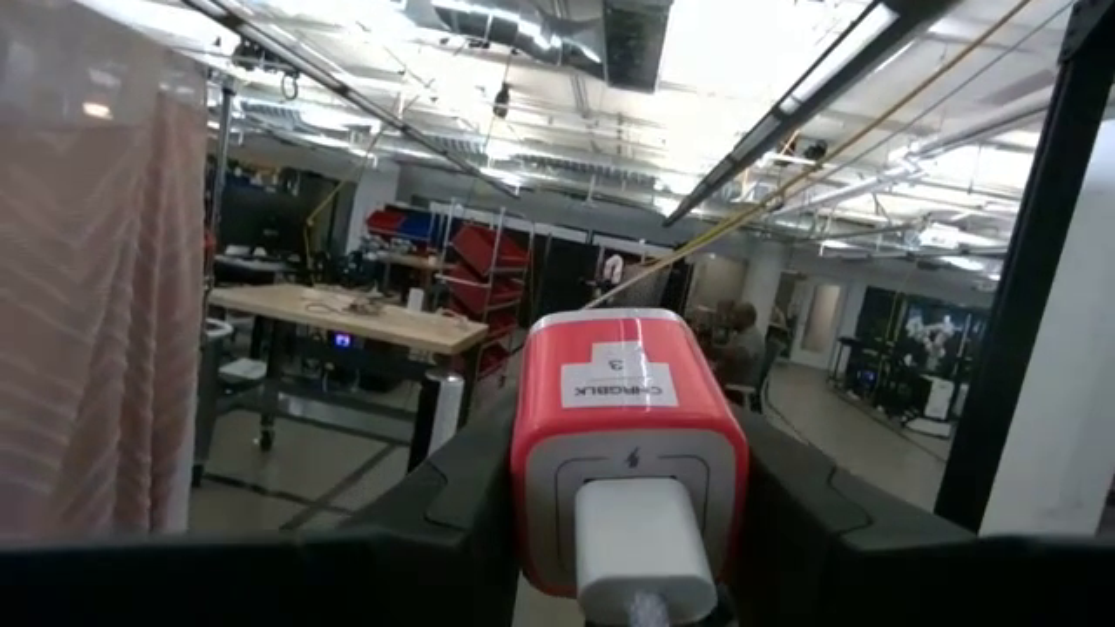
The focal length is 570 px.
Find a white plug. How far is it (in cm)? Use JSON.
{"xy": [643, 544], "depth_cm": 6.8}
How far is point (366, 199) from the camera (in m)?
4.625
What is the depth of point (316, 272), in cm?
395.8
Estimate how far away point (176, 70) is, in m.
1.139
